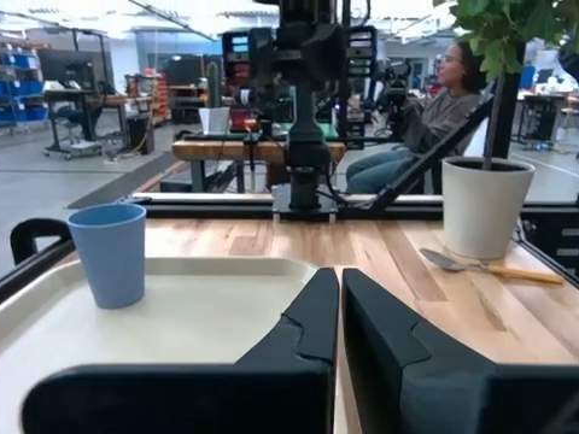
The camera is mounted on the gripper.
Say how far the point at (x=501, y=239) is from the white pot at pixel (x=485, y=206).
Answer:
0.065 m
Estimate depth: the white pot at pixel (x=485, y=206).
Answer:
0.556 m
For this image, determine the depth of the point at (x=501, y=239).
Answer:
0.578 m
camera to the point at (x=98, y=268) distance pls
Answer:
0.448 m
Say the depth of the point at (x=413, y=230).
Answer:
0.706 m
